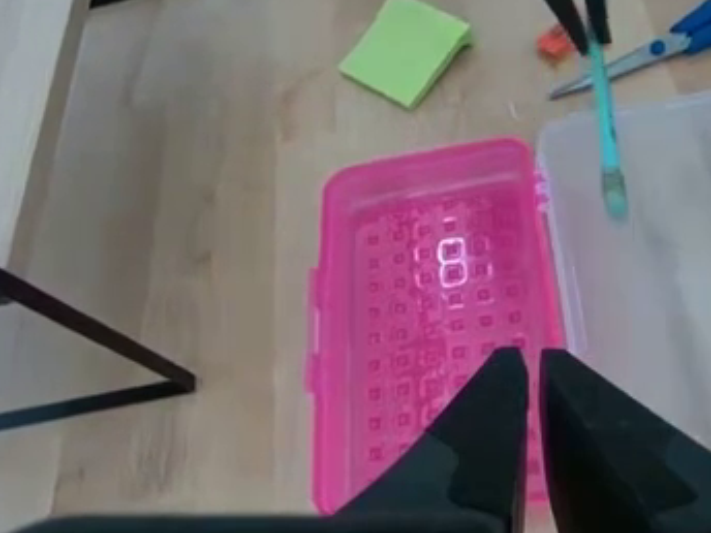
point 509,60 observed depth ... 0.468 m
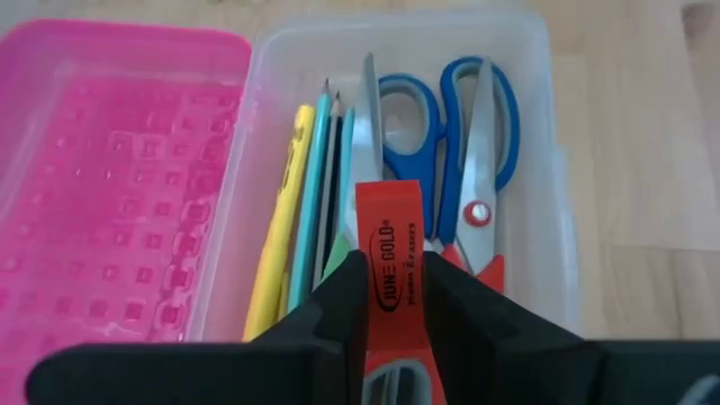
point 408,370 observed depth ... 0.120 m
